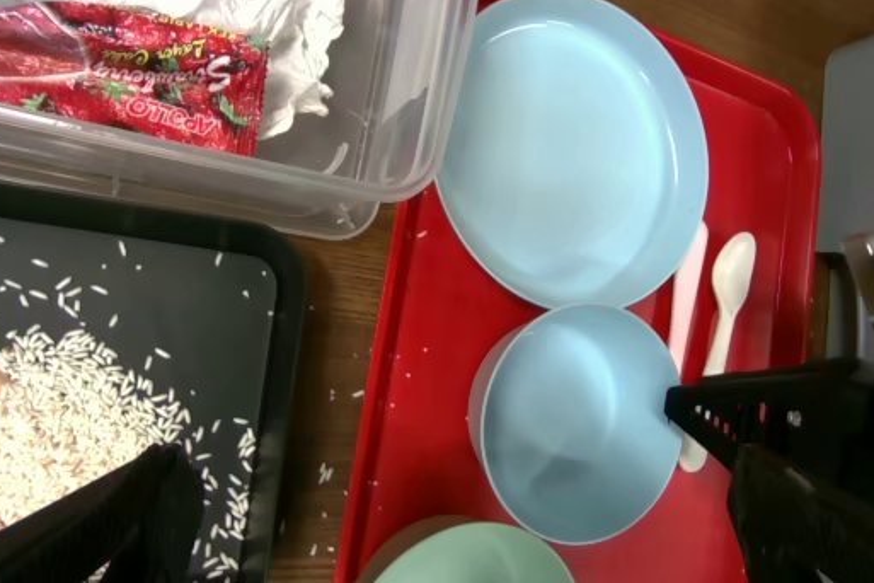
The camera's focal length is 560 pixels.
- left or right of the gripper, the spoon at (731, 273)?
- right
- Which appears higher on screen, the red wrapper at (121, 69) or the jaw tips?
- In the picture, the red wrapper at (121, 69) appears higher than the jaw tips.
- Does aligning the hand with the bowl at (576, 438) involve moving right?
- Yes.
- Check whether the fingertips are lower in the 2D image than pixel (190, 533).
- No.
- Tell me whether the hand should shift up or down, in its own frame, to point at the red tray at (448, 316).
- In the end effector's frame, the vertical direction toward the red tray at (448, 316) is down.
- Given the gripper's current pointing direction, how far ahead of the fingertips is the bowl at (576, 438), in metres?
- It's 0.17 m.
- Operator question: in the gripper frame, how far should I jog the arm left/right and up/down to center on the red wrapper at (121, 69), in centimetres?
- You'd move 14 cm to the left and 5 cm up.
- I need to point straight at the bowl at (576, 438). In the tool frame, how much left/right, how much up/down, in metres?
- To center the bowl at (576, 438) on the tool axis, the gripper moves 0.06 m to the right and 0.15 m down.
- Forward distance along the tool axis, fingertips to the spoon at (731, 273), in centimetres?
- 26 cm in the pointing direction.
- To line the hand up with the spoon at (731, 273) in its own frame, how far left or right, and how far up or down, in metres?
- In the gripper's own frame, pointing the fingers straight at the spoon at (731, 273) calls for a shift of 0.17 m to the right and 0.08 m down.
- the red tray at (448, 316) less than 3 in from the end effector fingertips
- No.
